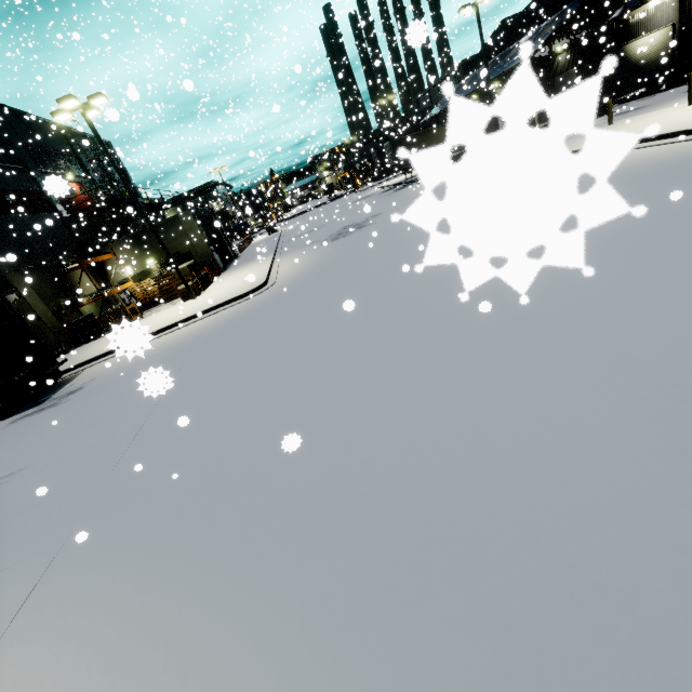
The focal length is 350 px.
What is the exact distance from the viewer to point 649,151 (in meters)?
11.7

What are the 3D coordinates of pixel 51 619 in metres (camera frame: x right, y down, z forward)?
(-3.22, 2.98, 3.78)

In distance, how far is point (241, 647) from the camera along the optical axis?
110 inches

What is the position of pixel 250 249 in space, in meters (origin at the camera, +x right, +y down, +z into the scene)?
(-10.42, -10.54, 37.69)

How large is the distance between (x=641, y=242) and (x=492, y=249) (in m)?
8.10

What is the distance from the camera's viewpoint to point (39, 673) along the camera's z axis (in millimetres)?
3270

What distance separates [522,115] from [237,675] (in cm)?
370

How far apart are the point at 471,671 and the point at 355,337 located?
564 centimetres

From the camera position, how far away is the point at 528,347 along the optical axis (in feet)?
15.8

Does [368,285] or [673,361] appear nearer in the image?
[673,361]

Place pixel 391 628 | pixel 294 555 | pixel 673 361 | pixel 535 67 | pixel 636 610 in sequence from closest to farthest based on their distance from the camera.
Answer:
pixel 636 610 < pixel 391 628 < pixel 294 555 < pixel 673 361 < pixel 535 67

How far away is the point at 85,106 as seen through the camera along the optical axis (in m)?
15.8

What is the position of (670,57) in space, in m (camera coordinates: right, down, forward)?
(25.78, -22.86, 27.45)

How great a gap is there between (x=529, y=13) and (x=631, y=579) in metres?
45.6

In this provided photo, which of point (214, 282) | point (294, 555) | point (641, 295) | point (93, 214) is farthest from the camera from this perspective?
point (93, 214)

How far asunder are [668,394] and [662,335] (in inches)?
42.4

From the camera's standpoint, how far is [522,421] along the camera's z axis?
373 cm

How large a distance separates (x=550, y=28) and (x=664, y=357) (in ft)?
117

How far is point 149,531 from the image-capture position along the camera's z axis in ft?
14.5

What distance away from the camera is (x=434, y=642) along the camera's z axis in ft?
7.73

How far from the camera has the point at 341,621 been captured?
8.84 ft

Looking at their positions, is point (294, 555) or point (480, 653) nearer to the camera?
point (480, 653)

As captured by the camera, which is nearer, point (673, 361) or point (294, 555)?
point (294, 555)
